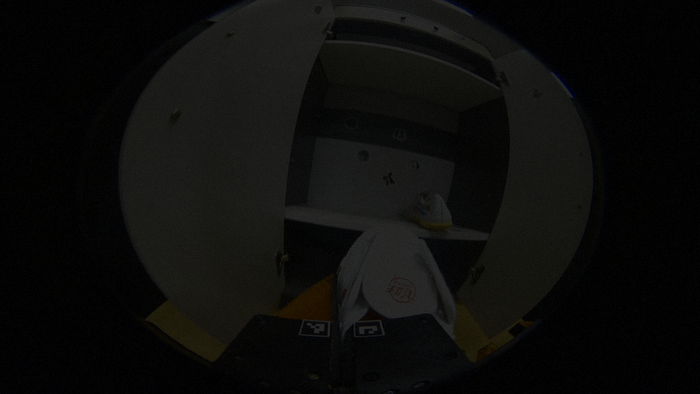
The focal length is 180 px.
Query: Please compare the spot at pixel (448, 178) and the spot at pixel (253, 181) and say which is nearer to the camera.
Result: I'd say the spot at pixel (253, 181).
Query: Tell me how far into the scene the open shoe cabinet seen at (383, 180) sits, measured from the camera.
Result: Around 545 millimetres.
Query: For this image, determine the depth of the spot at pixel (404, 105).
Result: Its depth is about 476 millimetres.
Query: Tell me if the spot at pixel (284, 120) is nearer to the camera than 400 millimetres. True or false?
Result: true
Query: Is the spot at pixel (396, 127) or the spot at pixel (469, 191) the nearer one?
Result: Pretty sure it's the spot at pixel (469, 191).
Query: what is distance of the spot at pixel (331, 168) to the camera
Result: I'd say 538 millimetres.
